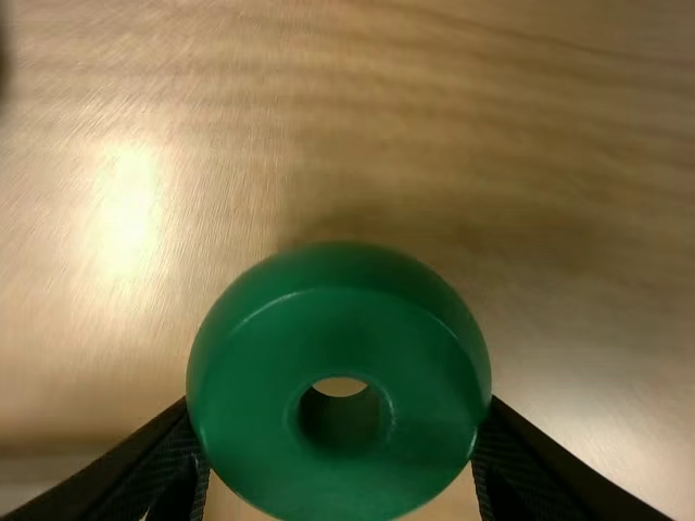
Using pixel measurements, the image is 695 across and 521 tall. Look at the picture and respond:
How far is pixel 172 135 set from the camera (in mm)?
90

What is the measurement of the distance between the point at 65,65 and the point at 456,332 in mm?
93

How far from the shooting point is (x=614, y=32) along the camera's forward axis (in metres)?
0.085

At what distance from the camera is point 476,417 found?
0.080 m

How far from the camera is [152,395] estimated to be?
0.374ft

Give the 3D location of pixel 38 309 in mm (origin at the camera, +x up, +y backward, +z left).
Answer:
(-12, -104, 75)

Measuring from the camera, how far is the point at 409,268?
7.9cm

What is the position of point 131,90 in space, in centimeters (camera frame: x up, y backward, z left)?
(3.6, -8.6, 4.3)

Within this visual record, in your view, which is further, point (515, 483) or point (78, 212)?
point (78, 212)

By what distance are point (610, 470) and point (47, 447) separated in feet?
0.551

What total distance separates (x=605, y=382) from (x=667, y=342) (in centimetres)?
1.9

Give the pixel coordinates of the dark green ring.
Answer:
(341, 348)

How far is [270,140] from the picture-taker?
0.298 ft

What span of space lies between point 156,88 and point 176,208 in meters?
0.026

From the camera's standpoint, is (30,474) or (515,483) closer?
(515,483)

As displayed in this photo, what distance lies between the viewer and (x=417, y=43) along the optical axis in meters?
0.085

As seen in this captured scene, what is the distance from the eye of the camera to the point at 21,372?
0.110 metres
